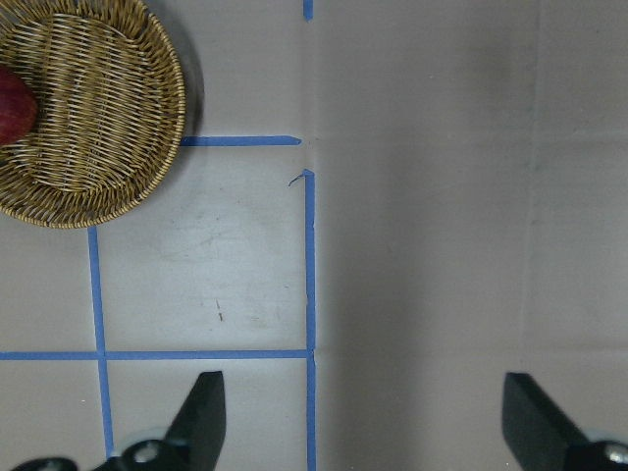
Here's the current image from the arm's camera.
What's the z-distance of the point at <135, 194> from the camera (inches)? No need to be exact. That's 18 in.
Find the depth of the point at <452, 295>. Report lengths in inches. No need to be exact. I'd estimate 20 in.
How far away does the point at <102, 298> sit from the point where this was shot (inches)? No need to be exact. Estimated at 20 in.
